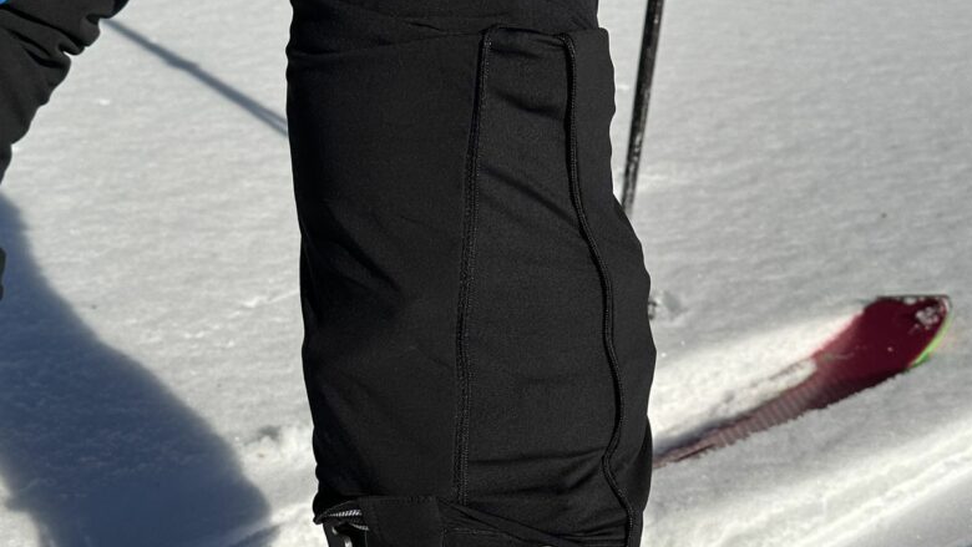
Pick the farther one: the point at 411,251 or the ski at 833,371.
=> ski at 833,371
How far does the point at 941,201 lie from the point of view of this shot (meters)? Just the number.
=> 1.98
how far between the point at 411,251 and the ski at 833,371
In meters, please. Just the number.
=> 0.85
